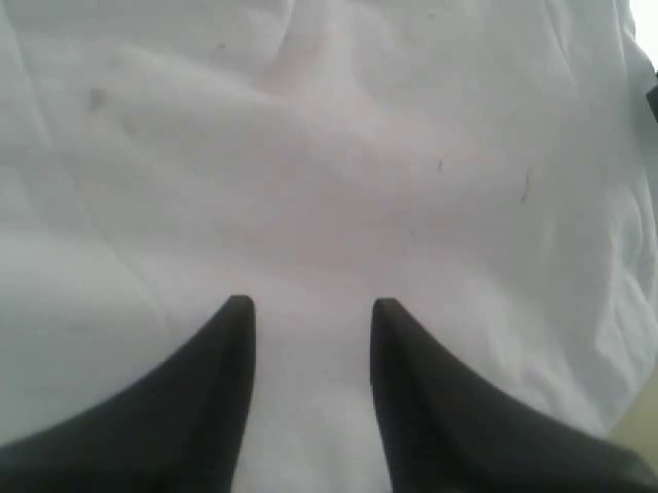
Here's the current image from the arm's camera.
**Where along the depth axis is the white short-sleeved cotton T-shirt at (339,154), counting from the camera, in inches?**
8.1 inches.

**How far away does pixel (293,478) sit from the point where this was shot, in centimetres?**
17.6 centimetres.

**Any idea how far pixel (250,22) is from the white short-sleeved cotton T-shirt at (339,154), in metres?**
0.062 metres.

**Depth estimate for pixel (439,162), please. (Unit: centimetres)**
23.1 centimetres.

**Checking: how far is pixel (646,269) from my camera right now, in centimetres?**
29.2 centimetres.

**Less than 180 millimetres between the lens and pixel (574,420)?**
No.

